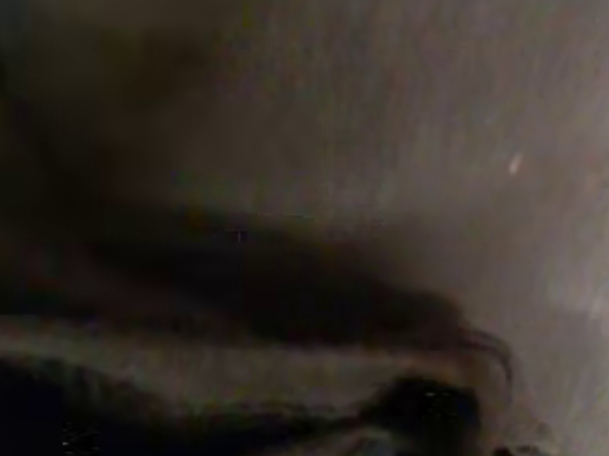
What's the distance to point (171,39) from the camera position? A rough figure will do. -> That's 10 cm.
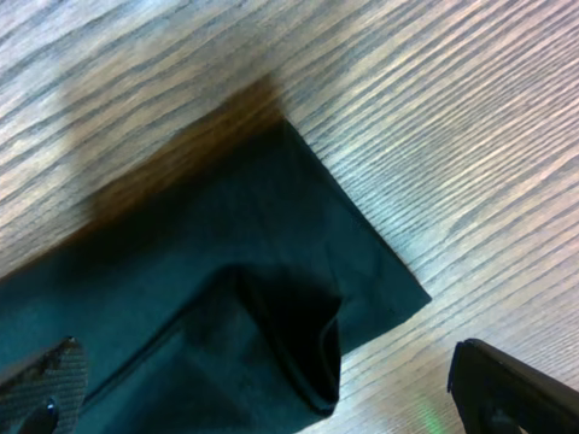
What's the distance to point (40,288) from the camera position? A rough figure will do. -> That's 16 cm.
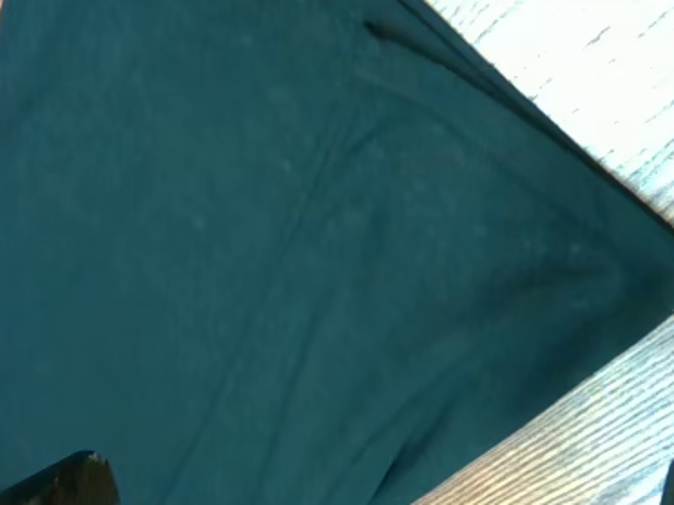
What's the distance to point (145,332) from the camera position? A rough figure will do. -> That's 33 cm.
